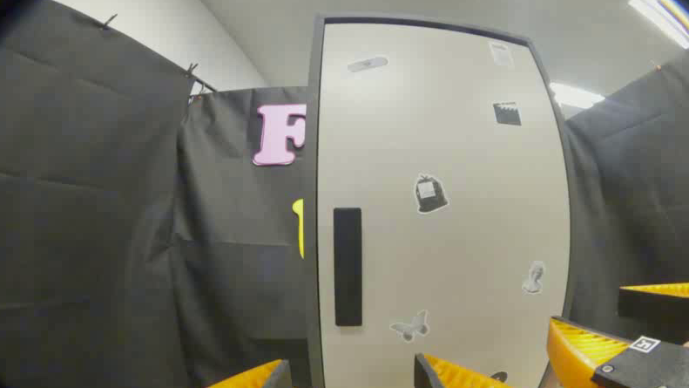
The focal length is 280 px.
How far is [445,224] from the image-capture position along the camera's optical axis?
403 mm

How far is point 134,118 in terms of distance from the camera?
2.843ft

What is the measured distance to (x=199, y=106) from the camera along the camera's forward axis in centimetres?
125.9

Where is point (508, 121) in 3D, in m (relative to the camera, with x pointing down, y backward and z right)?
(-0.155, -0.428, 0.293)

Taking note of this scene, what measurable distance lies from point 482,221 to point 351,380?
372 millimetres

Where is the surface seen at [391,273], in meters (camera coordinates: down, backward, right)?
(0.133, -0.394, 0.070)

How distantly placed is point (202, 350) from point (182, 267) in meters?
0.437

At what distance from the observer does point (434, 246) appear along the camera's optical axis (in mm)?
399

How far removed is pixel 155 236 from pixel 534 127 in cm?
127.3

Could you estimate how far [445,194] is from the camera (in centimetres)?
40.9

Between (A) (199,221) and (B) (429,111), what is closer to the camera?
(B) (429,111)

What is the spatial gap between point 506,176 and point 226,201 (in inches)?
41.86

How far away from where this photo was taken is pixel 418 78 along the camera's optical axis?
0.437 meters

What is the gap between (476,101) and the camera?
0.432 metres

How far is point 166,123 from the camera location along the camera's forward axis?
3.472ft

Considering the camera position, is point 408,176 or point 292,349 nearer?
point 408,176

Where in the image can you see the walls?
(57,229)

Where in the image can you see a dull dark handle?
(346,267)
